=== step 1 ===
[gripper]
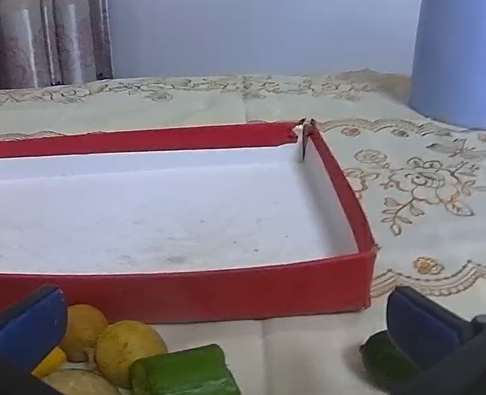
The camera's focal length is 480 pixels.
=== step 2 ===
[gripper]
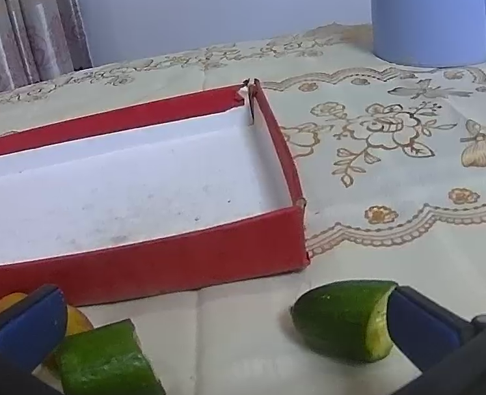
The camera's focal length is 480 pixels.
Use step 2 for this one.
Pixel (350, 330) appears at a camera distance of 168 millimeters.
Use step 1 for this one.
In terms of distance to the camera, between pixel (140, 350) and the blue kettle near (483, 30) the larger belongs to the blue kettle near (483, 30).
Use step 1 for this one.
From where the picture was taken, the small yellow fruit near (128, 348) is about 185 millimeters away.
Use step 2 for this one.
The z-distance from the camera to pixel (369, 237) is 245 millimeters.
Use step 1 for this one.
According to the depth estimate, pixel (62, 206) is 337 millimeters from the camera.
